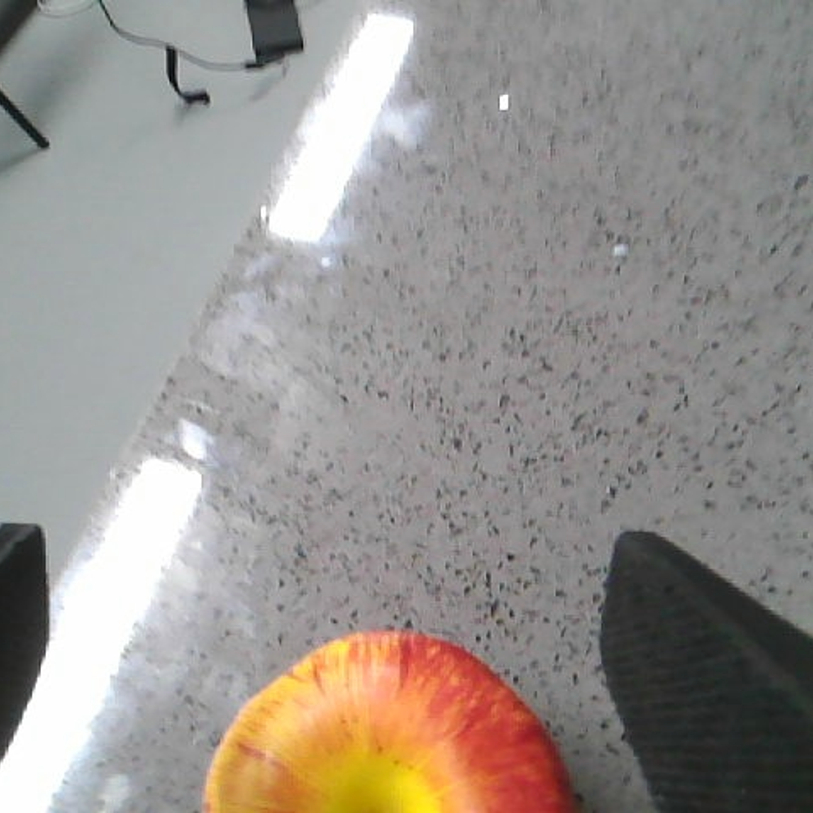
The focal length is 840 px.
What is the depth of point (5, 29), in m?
1.805
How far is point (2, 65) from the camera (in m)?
1.766
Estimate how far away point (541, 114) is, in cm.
31.6
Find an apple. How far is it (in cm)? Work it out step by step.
Location: (390, 720)
Endpoints: (234, 722), (539, 722)
Size in pixels = 539 − 234 = 305 px
True size ≈ 5.6 cm
Depth = focal length × true size ÷ size in pixels = 840 × 5.6 ÷ 305 = 15.4 cm
